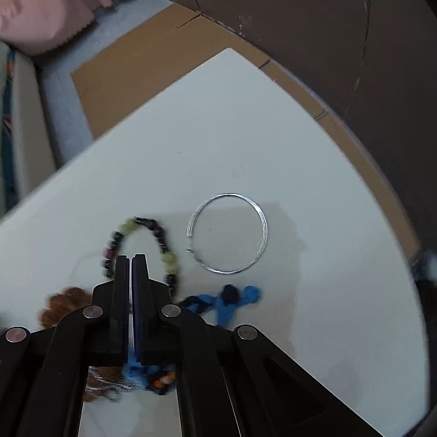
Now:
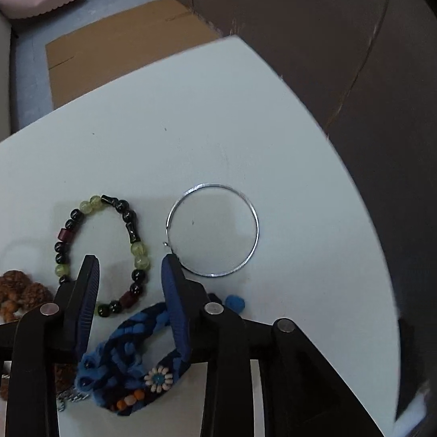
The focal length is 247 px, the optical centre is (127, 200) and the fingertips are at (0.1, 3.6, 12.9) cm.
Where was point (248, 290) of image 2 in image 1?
[263, 281]
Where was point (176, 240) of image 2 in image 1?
[198, 246]
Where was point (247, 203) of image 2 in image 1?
[255, 207]
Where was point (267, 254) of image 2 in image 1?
[278, 249]
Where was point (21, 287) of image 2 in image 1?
[78, 299]
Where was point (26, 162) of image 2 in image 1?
[72, 195]
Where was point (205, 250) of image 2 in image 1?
[223, 251]
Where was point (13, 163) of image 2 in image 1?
[61, 197]
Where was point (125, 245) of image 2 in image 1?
[158, 255]
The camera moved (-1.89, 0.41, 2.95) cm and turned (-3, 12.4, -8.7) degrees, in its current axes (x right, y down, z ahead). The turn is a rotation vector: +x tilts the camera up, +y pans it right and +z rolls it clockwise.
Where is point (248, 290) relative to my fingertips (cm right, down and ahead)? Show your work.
Match in image 1: (263, 281)
Lens distortion: large, but it has little effect on this depth
Without the rotation = (263, 281) rotated by (3, -12.4, 8.7) degrees = (187, 275)
Shift in x = 187 - 248 = -61 px
Pixels from centre = 187 - 127 = 60 px
Depth = (focal length * move right - pixels from centre * move ahead) / shift = (247 * (-1.89) - 60 * 2.95) / (-61) = (-466.83 - 177) / (-61) = -643.83 / (-61) = 10.6 cm
Right of the camera: about 6.0 cm
Down from the camera: about 4.5 cm
From the fingertips = (right, down, depth) - fingertips = (6.0, 4.5, 10.6) - (0.1, 3.6, 12.9) = (5.9, 0.9, -2.3) cm
Between the fingers? no
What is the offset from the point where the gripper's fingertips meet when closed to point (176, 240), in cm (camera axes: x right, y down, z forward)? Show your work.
Match in image 1: (198, 246)
Lens distortion: small
Without the rotation = (198, 246) rotated by (3, -12.4, 8.7) degrees = (136, 237)
Shift in x = 136 - 176 = -40 px
Pixels from centre = 136 - 127 = 9 px
Depth = (focal length * move right - pixels from centre * move ahead) / shift = (247 * (-1.89) - 9 * 2.95) / (-40) = (-466.83 - 26.55) / (-40) = -493.38 / (-40) = 12.3 cm
Right of the camera = (x - centre x) * depth / focal length = (176 - 127) * 12.3 / 247 = 2.4 cm
Down from the camera = (y - centre y) * depth / focal length = (240 - 200) * 12.3 / 247 = 2.0 cm
From the fingertips = (right, down, depth) - fingertips = (2.4, 2.0, 12.3) - (0.1, 3.6, 12.9) = (2.3, -1.6, -0.6) cm
Between the fingers? maybe
